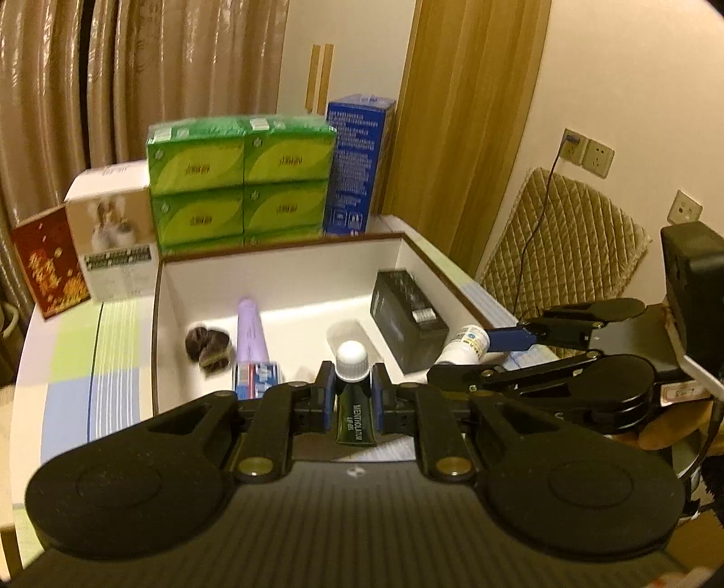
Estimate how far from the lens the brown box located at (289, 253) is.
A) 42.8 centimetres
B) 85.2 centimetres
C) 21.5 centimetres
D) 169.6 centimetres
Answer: A
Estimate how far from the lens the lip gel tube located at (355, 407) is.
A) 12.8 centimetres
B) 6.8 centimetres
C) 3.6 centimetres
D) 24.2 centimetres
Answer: A
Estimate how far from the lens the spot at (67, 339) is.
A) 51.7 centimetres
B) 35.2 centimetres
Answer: B
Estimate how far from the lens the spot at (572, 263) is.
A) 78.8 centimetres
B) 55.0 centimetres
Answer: A
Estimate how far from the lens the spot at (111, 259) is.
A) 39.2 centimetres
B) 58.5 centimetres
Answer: A
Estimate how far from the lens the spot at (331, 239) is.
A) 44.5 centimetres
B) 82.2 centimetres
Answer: A
